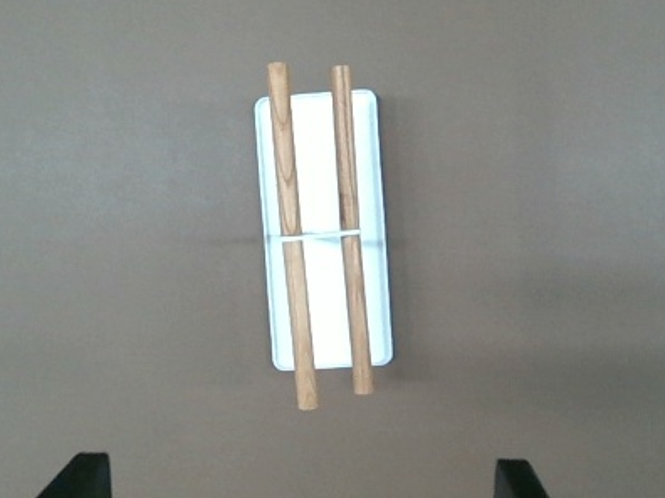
Tell me the distance between the camera and the point at (513, 487). (in m) Answer in JSON.
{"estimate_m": 0.134}
What distance is there between the rack at (323, 312) and the point at (52, 161)? (in m) Answer in JSON.
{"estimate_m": 0.281}
distance camera the rack at (323, 312)
(in m) Answer in JSON.
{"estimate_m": 0.533}
